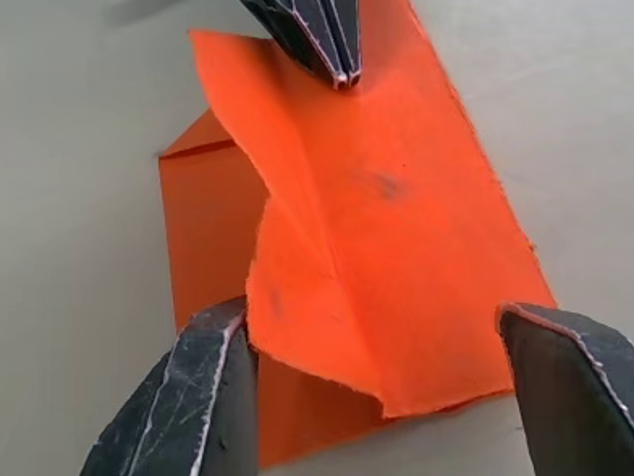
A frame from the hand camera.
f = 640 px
Estimate the camera's range to the spot at pixel x=528, y=267. In millimetres, please.
120 millimetres

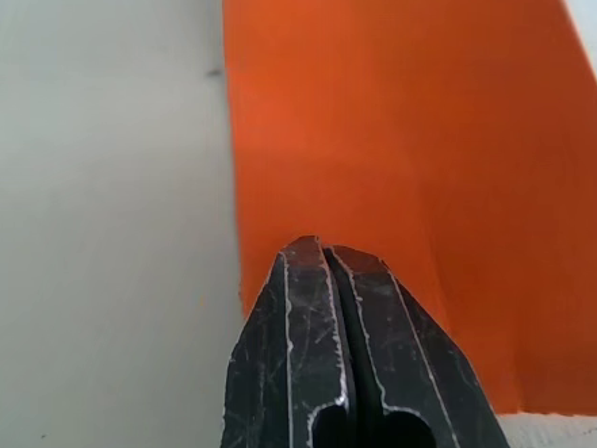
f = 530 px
Estimate the camera's range to the spot at pixel x=37, y=225. In millimetres, please.
112 millimetres

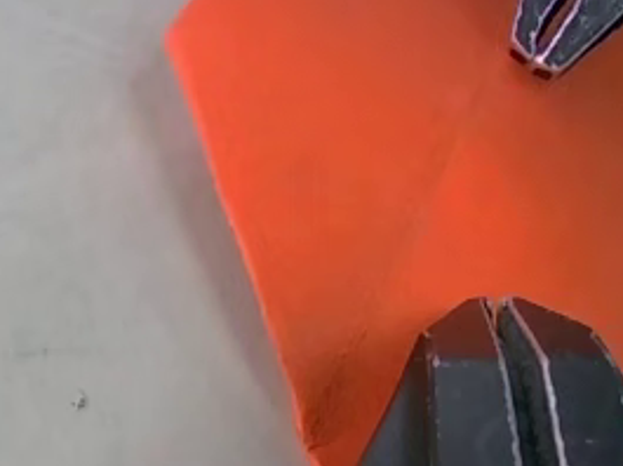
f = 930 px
Estimate the camera's range to the spot at pixel x=612, y=417. In millimetres, please.
66 millimetres

